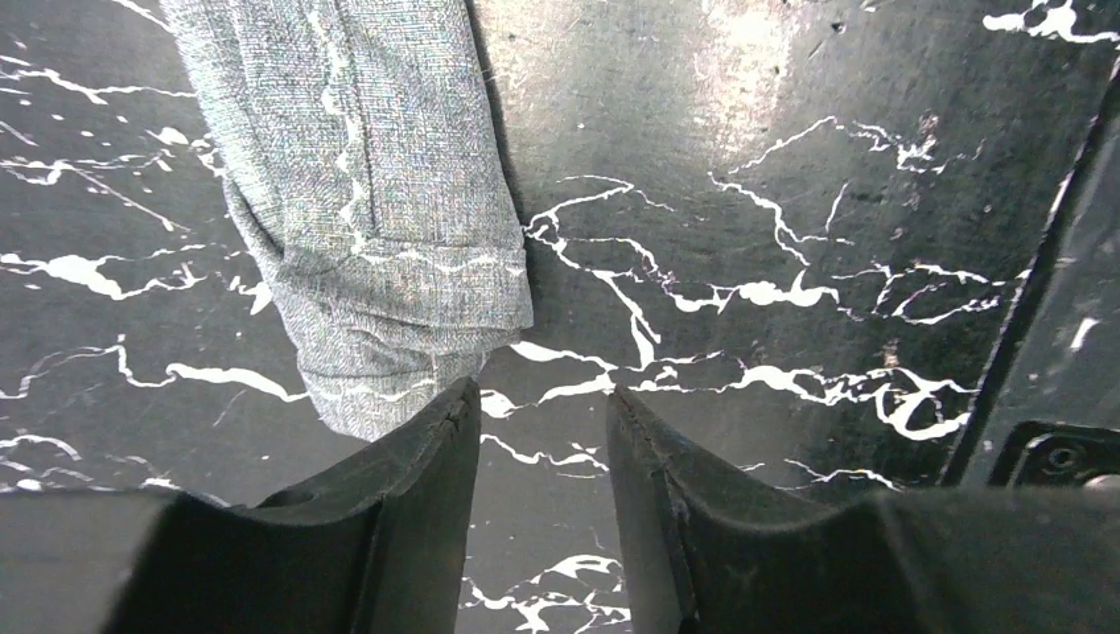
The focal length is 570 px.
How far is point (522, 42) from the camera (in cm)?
18.2
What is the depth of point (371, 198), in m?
0.185
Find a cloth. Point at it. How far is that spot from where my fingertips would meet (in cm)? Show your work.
Where the fingertips would meet: at (540, 390), depth ≈ 14.9 cm
Cloth: at (340, 86), depth ≈ 17.3 cm
Forward = object depth − fingertip depth = 17.3 − 14.9 = 2.4 cm
Right of the fingertips ≈ -6.2 cm
Down from the fingertips ≈ -9.0 cm
Total distance = √(forward² + right² + down²) = √(2.4² + (-6.2)² + (-9.0)²) = 11.2 cm
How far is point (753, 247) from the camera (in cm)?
20.0
